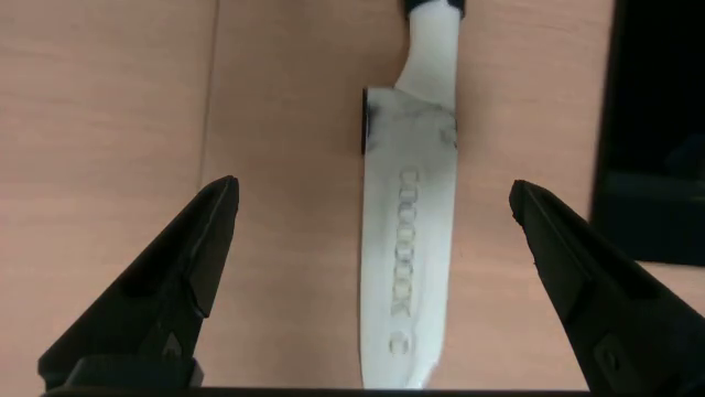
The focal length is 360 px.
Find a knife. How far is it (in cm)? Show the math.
Location: (410, 130)
Edges: (363, 191), (454, 195)
Size in pixels = √((454 - 363)² + (195 - 191)²) = 91 px
True size ≈ 4.7 cm
Depth = focal length × true size / size in pixels = 360 × 4.7 / 91 = 18.6 cm
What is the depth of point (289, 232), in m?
0.19
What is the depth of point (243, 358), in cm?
19.3
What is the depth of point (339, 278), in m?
0.20
